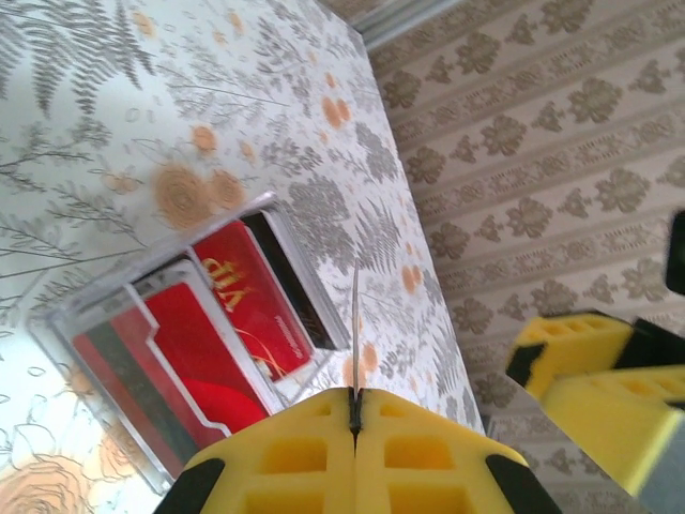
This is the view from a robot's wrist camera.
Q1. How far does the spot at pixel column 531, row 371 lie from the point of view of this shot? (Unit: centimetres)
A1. Estimated at 18.6 cm.

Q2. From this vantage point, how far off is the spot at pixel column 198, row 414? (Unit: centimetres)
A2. Its depth is about 19.3 cm.

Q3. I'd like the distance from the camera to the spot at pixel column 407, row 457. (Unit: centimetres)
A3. The depth is 7.1 cm.

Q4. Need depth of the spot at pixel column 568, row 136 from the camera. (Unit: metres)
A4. Maybe 0.638 m.

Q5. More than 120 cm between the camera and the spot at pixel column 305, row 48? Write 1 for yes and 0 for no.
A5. 0

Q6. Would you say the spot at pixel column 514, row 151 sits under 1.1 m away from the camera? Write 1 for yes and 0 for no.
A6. 1

